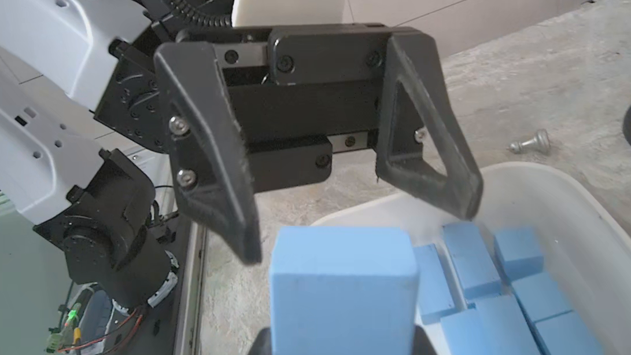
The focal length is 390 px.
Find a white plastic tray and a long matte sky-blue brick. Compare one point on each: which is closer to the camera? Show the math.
White plastic tray: pixel (614, 287), depth: about 28.0 cm
Long matte sky-blue brick: pixel (325, 326), depth: about 7.2 cm
Comparison: 7.2 < 28.0
Closer: long matte sky-blue brick
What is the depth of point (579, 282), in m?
0.312
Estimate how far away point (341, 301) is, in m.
0.071
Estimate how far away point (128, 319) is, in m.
0.392
